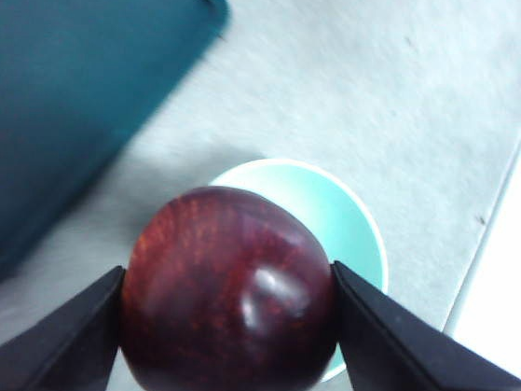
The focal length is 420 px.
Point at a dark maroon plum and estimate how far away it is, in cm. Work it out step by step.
Location: (227, 292)
Opposite edges: (122, 292), (334, 292)
Span in the image = 334 - 122 = 212 px
Actual span ≈ 5.4 cm
Distance from the camera = focal length × actual span / span in the image = 420 × 5.4 / 212 = 10.7 cm
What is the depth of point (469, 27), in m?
0.389
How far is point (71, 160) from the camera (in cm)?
27.6
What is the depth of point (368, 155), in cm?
32.8
